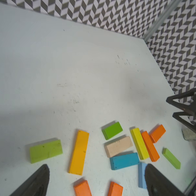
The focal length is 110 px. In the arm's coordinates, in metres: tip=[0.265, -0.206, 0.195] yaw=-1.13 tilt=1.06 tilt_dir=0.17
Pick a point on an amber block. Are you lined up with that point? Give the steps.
Amber block: at (79, 152)
Going straight down, the gripper lands at: (56, 169)
Error right in the image ~ 0.045 m
Error up in the image ~ 0.033 m
Image right, in the arm's axes = (cos(yaw), sin(yaw)) = (cos(-1.13), sin(-1.13)) = (0.427, -0.904)
Image up, in the arm's axes = (-sin(yaw), cos(yaw)) = (0.904, 0.427)
Move = error right * image right + error up * image up = 0.045 * (0.427, -0.904) + 0.033 * (0.904, 0.427) = (0.049, -0.027) m
Target = tip + move = (0.265, -0.206) + (0.049, -0.027) = (0.314, -0.233) m
Distance to move = sqrt(0.049**2 + (-0.027)**2) = 0.056 m
Lined up (within 0.02 m)? 0.056 >= 0.02, so no
